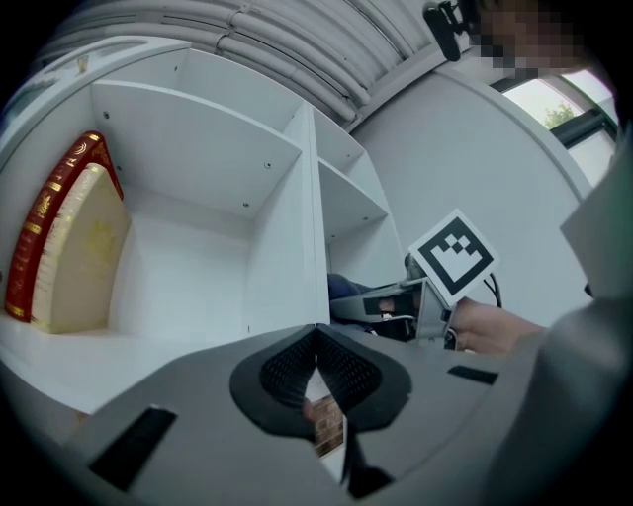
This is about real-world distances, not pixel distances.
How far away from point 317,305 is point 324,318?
0.60 inches

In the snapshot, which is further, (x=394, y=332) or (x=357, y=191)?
(x=357, y=191)

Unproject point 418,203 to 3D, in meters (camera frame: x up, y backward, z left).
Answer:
(0.242, -0.627, -0.496)

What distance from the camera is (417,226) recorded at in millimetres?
617

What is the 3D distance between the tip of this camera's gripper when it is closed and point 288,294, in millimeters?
68

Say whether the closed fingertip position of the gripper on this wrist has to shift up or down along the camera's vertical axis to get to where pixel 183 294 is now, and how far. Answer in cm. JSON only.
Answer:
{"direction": "down", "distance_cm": 2.9}

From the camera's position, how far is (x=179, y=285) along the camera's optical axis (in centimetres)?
23.0

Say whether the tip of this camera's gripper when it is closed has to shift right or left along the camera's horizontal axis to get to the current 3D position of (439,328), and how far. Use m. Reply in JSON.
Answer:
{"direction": "right", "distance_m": 0.097}

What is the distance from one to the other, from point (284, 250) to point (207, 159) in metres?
0.22

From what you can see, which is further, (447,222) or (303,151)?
(303,151)

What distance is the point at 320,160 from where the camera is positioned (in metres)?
0.24

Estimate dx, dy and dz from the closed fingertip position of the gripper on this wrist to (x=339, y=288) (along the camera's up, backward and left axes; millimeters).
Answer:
(6, -85, -22)

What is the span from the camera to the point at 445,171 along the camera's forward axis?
528 mm

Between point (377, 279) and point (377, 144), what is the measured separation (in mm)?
1013

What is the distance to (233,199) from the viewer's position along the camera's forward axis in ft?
0.98

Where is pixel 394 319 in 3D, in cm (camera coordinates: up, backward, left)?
(-7.0, -13.7, -8.0)

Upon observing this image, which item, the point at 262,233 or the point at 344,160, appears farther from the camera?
the point at 344,160

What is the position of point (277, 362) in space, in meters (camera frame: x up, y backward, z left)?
(-0.053, -0.061, 0.019)

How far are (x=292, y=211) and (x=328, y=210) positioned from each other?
0.19 m

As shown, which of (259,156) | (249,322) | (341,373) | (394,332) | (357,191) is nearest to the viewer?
(341,373)

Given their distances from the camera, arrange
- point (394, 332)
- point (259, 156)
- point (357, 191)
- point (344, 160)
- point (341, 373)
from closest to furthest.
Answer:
point (341, 373), point (394, 332), point (259, 156), point (357, 191), point (344, 160)

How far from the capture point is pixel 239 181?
25.8 centimetres

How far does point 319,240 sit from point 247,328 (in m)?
0.23

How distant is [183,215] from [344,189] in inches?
14.33

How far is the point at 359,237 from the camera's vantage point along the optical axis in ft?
1.48

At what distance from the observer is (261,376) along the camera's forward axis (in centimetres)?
4.7

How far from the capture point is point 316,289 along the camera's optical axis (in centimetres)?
14.6
